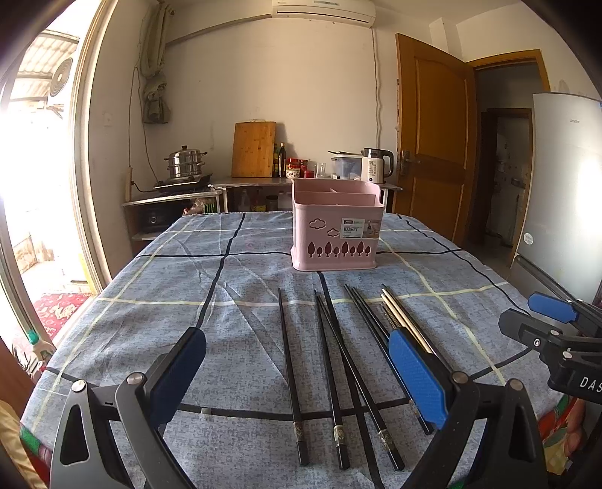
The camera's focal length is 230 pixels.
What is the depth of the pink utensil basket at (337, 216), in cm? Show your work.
Actual size ≈ 14.4 cm
Edges: (292, 224), (380, 226)
Apparent size = √((380 − 292)² + (226 − 224)²) = 88 px
Depth = focal length × actual size / apparent size = 230 × 14.4 / 88 = 37.6 cm
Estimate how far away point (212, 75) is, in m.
1.271
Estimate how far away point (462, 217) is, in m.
1.577
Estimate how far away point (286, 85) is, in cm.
137.9
